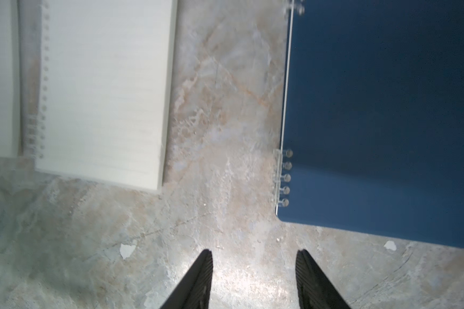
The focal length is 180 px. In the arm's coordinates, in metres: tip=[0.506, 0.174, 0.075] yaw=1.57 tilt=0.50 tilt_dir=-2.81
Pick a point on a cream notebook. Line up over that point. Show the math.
Cream notebook: at (108, 40)
Spot straight below the gripper: (264, 219)
Offset right in the picture ≈ -0.155 m
Offset up in the picture ≈ 0.159 m
Picture right, in the arm's axes = (cos(yaw), sin(yaw)) = (cos(1.57), sin(1.57)) = (0.001, 1.000)
Picture up, in the arm's axes = (-sin(yaw), cos(yaw)) = (-1.000, 0.001)
Move = offset right × picture right + offset up × picture up = -0.155 × (0.001, 1.000) + 0.159 × (-1.000, 0.001) = (-0.159, -0.155) m
Goal = tip + move = (0.506, 0.174) + (-0.159, -0.155) = (0.347, 0.019) m
Distance to move = √((-0.159)² + (-0.155)²) = 0.222 m
Lined up before moving (within 0.02 m)? 0.222 ≥ 0.02, so no
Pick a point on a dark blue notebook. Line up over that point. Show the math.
Dark blue notebook: at (391, 134)
Spot straight below the gripper: (264, 219)
Offset right in the picture ≈ 0.098 m
Offset up in the picture ≈ 0.069 m
Picture right, in the arm's axes = (cos(yaw), sin(yaw)) = (cos(1.57), sin(1.57)) = (0.001, 1.000)
Picture up, in the arm's axes = (-sin(yaw), cos(yaw)) = (-1.000, 0.001)
Move = offset right × picture right + offset up × picture up = 0.098 × (0.001, 1.000) + 0.069 × (-1.000, 0.001) = (-0.069, 0.098) m
Goal = tip + move = (0.506, 0.174) + (-0.069, 0.098) = (0.437, 0.272) m
Distance to move = √((-0.069)² + 0.098²) = 0.120 m
Lined up before moving (within 0.02 m)? 0.120 ≥ 0.02, so no
